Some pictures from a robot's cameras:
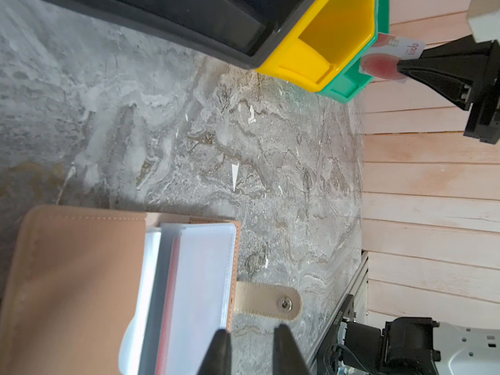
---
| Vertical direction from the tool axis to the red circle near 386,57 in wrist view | up |
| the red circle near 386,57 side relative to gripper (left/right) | right |
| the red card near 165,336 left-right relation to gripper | left |
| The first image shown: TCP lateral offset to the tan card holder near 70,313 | left 5.9 centimetres |
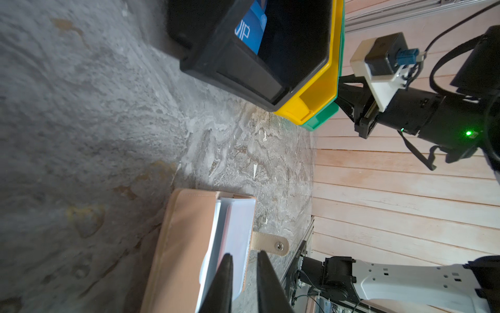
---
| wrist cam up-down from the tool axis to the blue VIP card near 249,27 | up 11.6 centimetres |
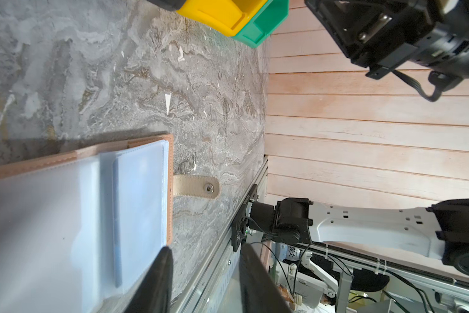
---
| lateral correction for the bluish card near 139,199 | left 4.7 centimetres |
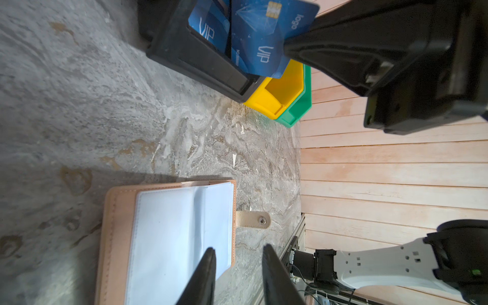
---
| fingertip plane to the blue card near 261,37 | 9.9 centimetres |
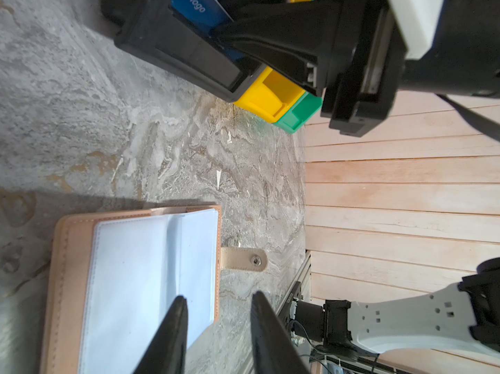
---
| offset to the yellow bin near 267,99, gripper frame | right 5.7 centimetres / up 4.1 centimetres / forward 19.9 centimetres |
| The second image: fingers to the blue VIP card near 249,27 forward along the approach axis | 12.0 centimetres |
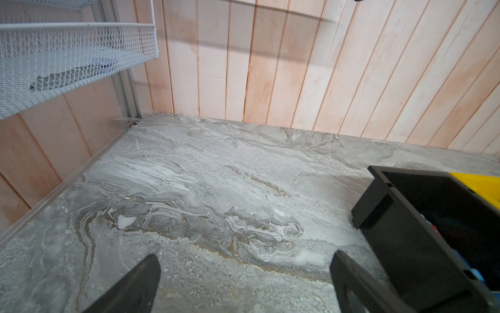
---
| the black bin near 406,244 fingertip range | 19.1 centimetres |
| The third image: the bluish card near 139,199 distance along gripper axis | 5.9 centimetres |
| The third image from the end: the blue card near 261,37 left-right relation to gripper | right |
